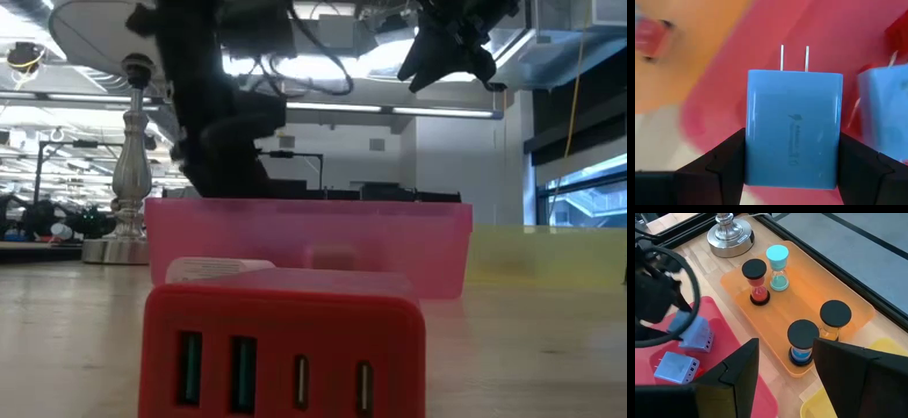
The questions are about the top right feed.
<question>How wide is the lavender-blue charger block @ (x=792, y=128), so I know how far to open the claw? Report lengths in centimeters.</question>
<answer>Approximately 4.4 cm</answer>
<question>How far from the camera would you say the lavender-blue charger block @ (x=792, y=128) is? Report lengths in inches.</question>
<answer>Approximately 3.4 in</answer>
